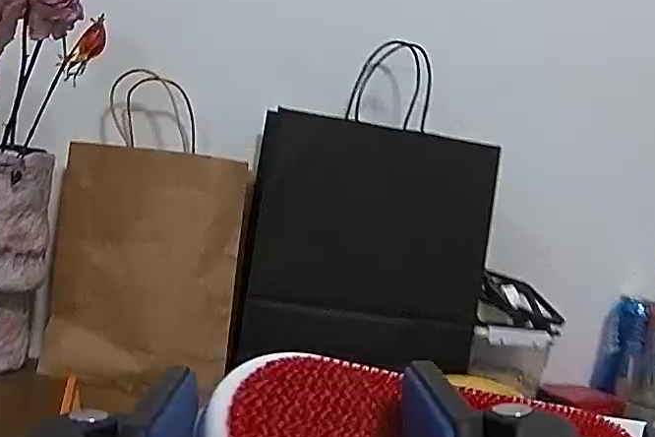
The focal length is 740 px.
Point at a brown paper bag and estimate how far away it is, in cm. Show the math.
Pixel: (147, 222)
Edges: (57, 231), (239, 255)
Apparent size = sqrt((239 - 57)^2 + (255 - 231)^2) = 184 px
Physical size ≈ 20.6 cm
Depth = focal length * physical size / apparent size = 740 * 20.6 / 184 = 82.8 cm
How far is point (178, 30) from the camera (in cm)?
82.9
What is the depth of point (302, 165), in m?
0.759
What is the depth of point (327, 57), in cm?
85.6
